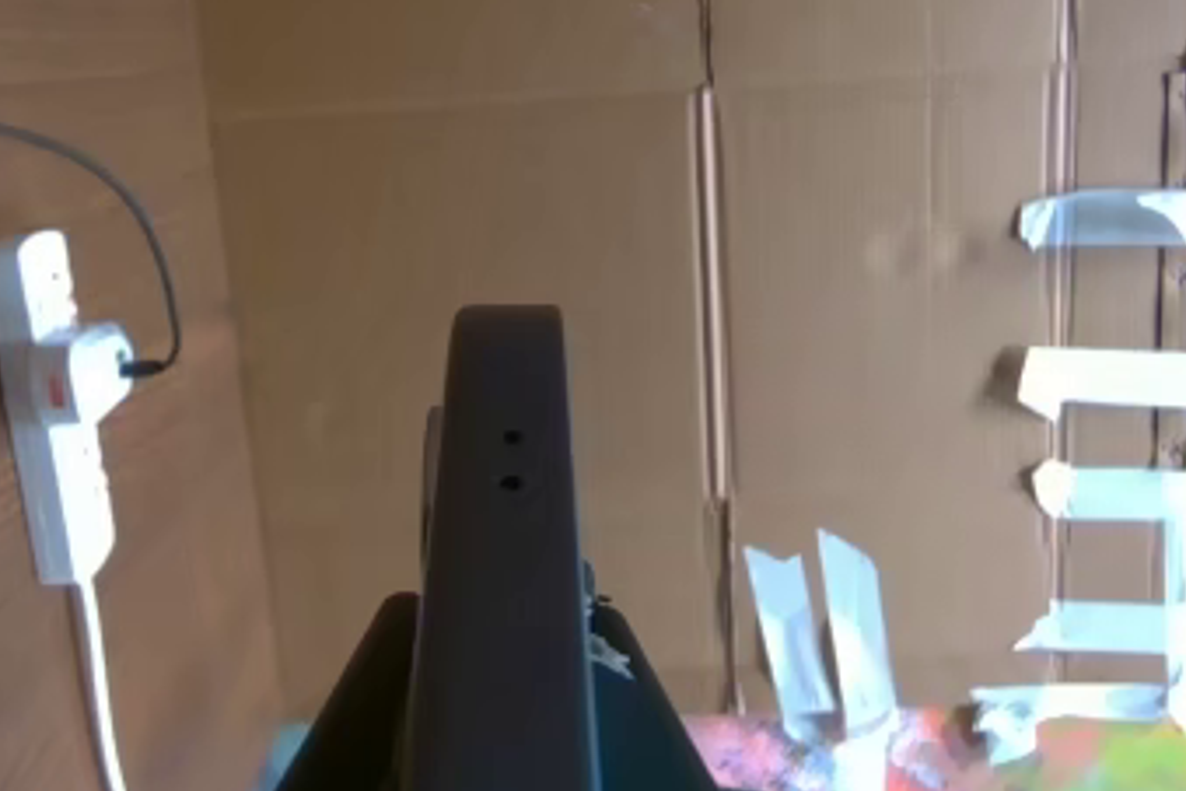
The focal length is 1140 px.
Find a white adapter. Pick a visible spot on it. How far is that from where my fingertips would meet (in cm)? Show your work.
Where the fingertips would meet: at (508, 653), depth ≈ 9.5 cm
White adapter: at (64, 383), depth ≈ 62.0 cm
Forward = object depth - fingertip depth = 62.0 - 9.5 = 52.5 cm
Right of the fingertips ≈ -24.8 cm
Down from the fingertips ≈ 3.9 cm
Straight-line distance = √(forward² + right² + down²) = √(52.5² + (-24.8)² + 3.9²) = 58.2 cm
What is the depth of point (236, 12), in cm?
98.7
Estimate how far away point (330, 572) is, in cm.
107.9
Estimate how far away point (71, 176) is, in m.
0.74
